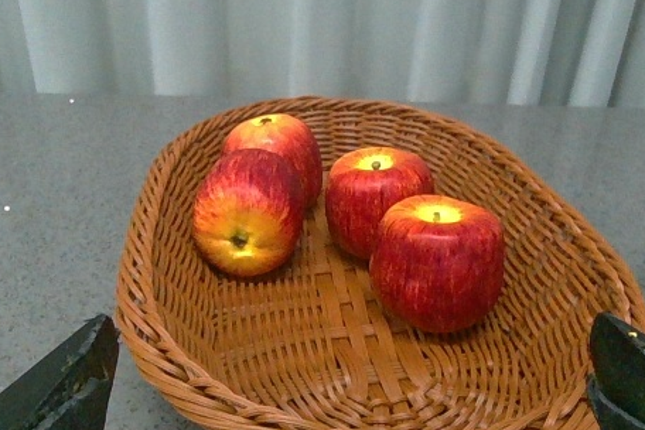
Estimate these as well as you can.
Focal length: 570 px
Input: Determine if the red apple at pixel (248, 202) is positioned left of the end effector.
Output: yep
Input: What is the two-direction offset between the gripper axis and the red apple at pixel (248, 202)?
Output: left 1.3in, then down 3.4in
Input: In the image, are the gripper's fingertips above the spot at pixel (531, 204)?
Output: nope
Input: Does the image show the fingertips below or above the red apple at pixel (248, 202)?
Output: below
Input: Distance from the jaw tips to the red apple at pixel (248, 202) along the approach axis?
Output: 7.6in
